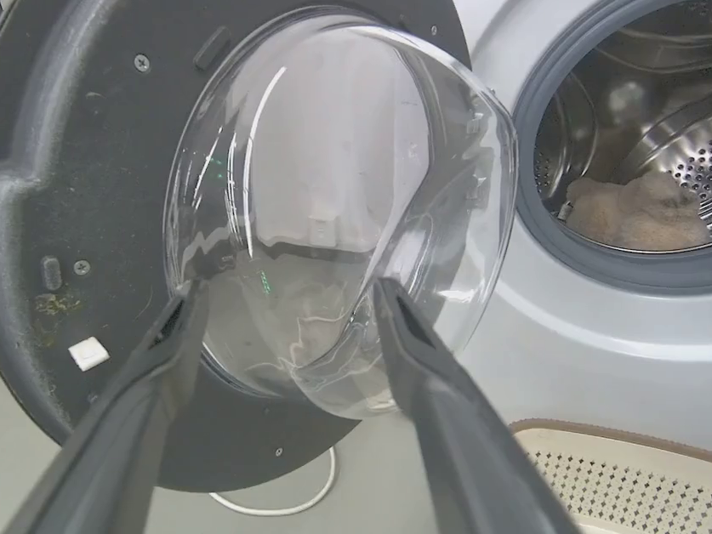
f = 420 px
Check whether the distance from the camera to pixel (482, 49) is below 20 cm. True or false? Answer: False.
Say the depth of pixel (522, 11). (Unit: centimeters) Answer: 44.6
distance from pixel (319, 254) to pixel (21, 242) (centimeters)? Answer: 16.3
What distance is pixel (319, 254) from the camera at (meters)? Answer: 0.269
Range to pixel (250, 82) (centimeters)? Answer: 23.1
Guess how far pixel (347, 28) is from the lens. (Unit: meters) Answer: 0.254
